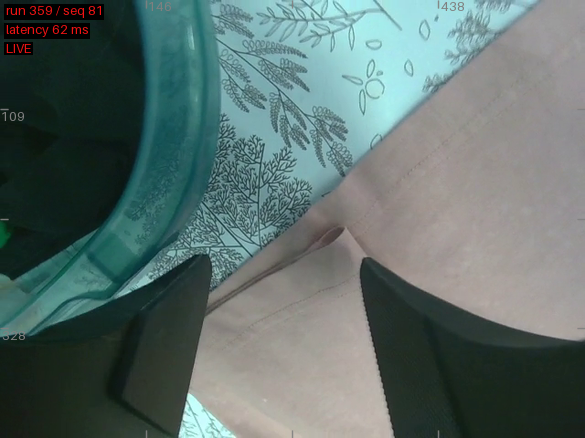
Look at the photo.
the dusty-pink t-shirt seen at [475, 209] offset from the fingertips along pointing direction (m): 0.030
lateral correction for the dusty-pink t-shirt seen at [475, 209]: right
